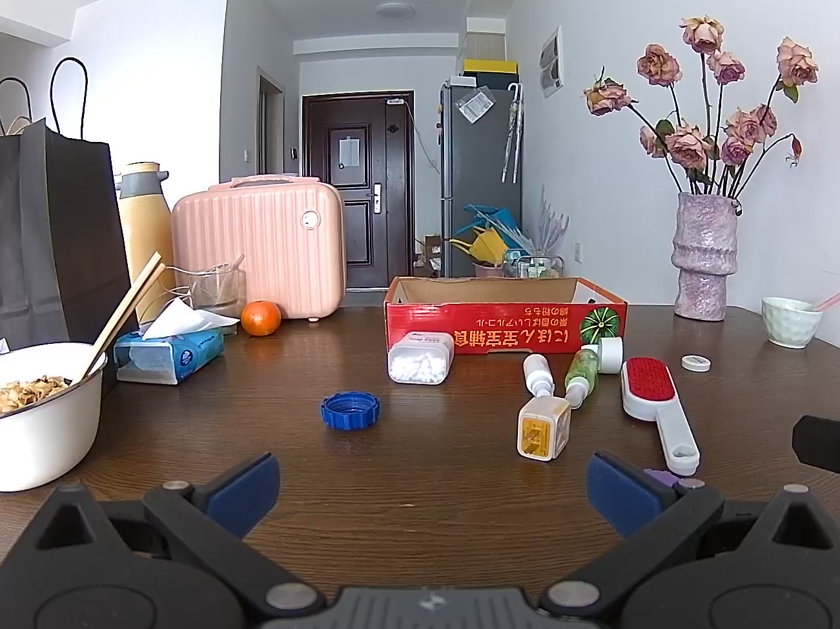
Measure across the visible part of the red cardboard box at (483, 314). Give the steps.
Actual size ~ 32.5 cm
Endpoints: (383, 315), (627, 314)
Size in pixels = sqrt((627 - 383)**2 + (315 - 314)**2) = 244 px
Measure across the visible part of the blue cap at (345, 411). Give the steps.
Actual size ~ 5.3 cm
Endpoints: (320, 411), (379, 411)
Size in pixels = 379 - 320 = 59 px
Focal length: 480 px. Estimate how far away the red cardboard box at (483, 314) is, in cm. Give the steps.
Depth = focal length * actual size / size in pixels = 480 * 32.5 / 244 = 63.9 cm
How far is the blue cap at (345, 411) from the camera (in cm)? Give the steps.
Depth = focal length * actual size / size in pixels = 480 * 5.3 / 59 = 43.1 cm
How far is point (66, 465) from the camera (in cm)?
30.6
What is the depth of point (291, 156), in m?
4.371
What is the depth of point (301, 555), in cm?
26.2
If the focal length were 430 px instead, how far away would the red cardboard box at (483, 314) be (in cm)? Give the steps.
Depth = focal length * actual size / size in pixels = 430 * 32.5 / 244 = 57.3 cm
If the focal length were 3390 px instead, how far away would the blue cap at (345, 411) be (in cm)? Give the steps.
Depth = focal length * actual size / size in pixels = 3390 * 5.3 / 59 = 304.5 cm
